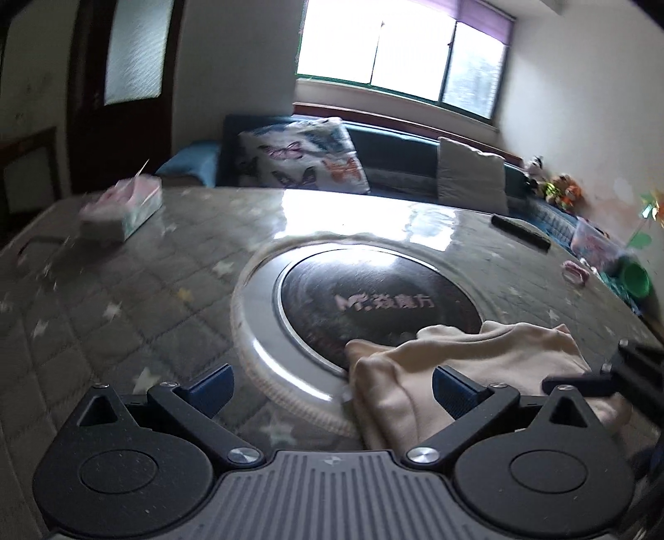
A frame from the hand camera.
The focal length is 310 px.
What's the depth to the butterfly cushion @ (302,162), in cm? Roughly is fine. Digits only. 147
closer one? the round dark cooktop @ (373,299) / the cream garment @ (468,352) cream garment
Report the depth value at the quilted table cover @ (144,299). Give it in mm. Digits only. 271
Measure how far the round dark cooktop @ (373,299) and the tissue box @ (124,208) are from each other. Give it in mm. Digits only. 344
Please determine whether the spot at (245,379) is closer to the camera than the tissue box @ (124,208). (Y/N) Y
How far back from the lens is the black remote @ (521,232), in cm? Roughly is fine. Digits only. 63
